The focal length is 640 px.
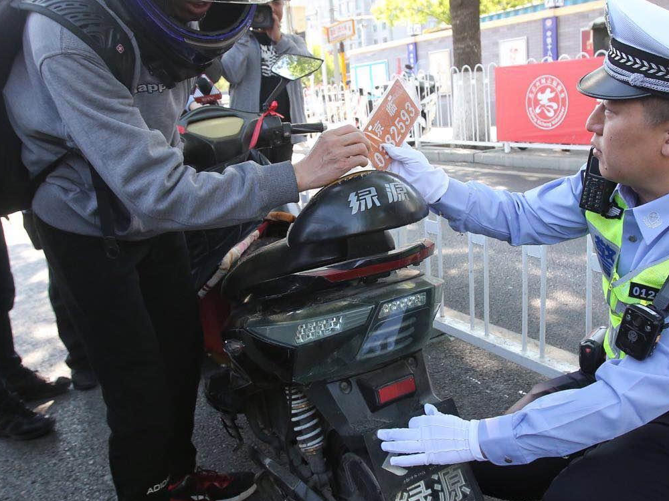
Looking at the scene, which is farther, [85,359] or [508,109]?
[508,109]

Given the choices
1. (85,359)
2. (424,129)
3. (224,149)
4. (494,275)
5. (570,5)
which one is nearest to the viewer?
(224,149)

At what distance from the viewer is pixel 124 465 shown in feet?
6.18

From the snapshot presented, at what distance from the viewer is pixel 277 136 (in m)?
2.04

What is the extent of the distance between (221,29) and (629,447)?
4.97 feet

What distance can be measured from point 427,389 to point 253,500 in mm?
918

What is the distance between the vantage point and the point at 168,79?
179 cm

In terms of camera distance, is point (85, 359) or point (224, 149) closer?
point (224, 149)

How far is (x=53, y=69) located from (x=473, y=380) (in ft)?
7.54

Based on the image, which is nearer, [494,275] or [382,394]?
[382,394]

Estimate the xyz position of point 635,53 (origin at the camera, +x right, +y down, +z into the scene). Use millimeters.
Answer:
(692, -453, 1464)

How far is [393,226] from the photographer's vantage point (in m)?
1.79

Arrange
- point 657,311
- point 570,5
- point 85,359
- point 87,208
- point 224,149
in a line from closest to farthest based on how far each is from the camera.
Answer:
point 657,311
point 87,208
point 224,149
point 85,359
point 570,5

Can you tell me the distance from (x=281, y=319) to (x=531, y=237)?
912 mm

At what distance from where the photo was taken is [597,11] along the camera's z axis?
2443 centimetres

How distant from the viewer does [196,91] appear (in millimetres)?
2761

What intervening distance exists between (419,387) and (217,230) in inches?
37.2

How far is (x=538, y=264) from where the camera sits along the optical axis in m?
4.76

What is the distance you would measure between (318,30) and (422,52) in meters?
34.9

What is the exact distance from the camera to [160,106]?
182 cm

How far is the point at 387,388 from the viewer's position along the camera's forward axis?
72.8 inches

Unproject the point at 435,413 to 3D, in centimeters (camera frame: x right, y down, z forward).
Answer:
(27, 44, 169)

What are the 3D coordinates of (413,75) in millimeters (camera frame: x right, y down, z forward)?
(1816, -3971, 14770)
